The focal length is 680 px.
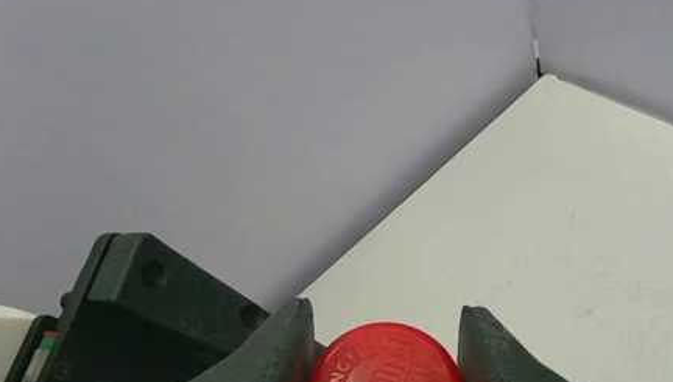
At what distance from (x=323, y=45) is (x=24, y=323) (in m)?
0.56

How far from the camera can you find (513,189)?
836 millimetres

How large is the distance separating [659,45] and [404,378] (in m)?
0.77

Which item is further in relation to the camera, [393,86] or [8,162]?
[393,86]

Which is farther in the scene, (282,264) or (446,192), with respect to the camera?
(446,192)

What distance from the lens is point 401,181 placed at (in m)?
0.88

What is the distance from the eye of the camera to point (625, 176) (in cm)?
79.0

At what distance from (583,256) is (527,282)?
0.232 feet

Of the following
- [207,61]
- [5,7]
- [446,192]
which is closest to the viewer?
[5,7]

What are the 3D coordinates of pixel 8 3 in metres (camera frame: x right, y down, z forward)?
(-0.239, -0.136, 0.525)

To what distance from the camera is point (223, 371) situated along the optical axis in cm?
10.1

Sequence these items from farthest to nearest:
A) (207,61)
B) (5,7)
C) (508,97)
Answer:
(508,97)
(207,61)
(5,7)

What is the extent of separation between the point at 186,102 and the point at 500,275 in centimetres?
38.8

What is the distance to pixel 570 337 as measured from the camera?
677 millimetres

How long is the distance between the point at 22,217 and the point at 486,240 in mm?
489

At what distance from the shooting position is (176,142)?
25.86 inches

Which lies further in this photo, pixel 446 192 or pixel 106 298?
pixel 446 192

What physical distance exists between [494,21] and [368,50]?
8.16 inches

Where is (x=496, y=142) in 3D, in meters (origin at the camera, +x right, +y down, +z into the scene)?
(0.216, -0.065, 0.901)

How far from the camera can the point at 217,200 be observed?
0.71 metres

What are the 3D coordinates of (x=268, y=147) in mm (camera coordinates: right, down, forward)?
(-69, -45, 727)

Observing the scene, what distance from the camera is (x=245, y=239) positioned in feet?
2.49

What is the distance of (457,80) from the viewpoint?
86.5cm
